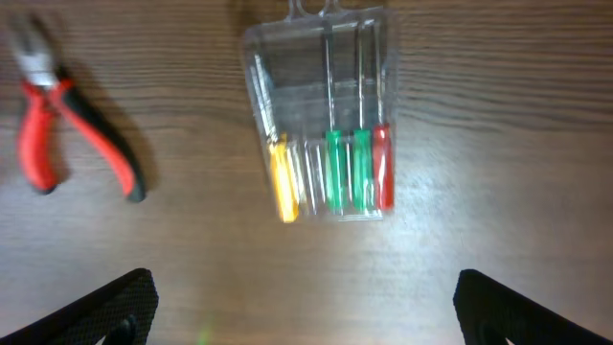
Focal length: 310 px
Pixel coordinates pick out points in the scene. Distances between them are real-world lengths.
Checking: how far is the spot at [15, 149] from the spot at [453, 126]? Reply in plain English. ~27.3 cm
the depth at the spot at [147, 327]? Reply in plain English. The depth is 9.0 cm.
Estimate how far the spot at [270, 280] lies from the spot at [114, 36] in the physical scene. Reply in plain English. approx 20.2 cm
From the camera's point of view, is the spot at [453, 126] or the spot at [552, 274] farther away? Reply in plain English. The spot at [552, 274], I'd say.
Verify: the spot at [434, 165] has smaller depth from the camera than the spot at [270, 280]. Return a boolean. true
